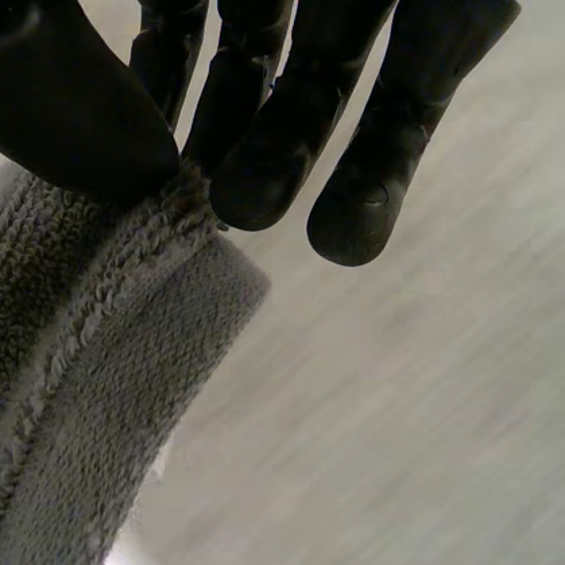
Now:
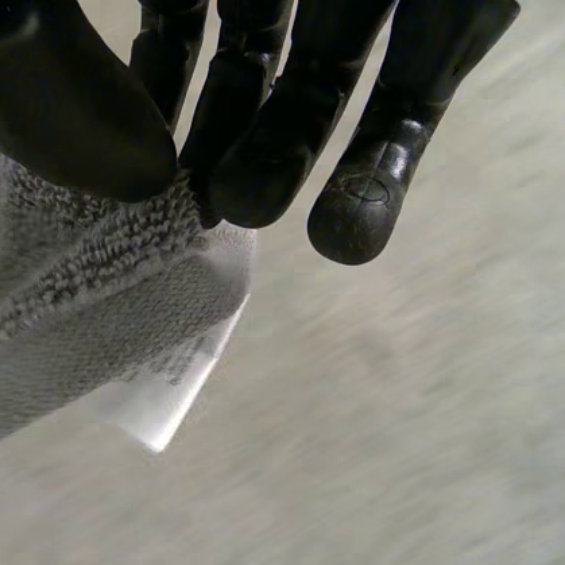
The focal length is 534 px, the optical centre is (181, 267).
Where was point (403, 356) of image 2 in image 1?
out of view
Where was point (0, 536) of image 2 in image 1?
[263, 532]
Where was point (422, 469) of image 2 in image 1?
out of view
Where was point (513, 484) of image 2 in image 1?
out of view
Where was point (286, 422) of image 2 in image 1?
[538, 357]
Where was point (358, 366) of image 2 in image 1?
out of view
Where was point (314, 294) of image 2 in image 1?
[528, 214]
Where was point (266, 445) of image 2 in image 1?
[522, 387]
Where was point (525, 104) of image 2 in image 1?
out of view
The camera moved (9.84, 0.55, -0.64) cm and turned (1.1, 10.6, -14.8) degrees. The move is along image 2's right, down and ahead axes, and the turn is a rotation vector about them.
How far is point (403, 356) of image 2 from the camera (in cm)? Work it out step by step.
Same point in image 1: out of view, so can't triangulate
Depth ≈ 56.6 cm
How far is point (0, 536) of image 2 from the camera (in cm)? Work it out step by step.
Same point in image 1: (263, 532)
Lens distortion: small
Corrected for the turn = (263, 532) rotated by (-1.1, -10.6, 14.8) degrees = (93, 545)
Disparity in x = 93 − 0 = 93 px
Pixels from centre = 93 − 181 = -88 px
Depth = (focal length × move right − pixels from centre × move ahead) / disparity = (534 × 9.84 − (-88) × (-0.64)) / 93 = (5254.56 − 56.32) / 93 = 5198.24 / 93 = 55.9 cm
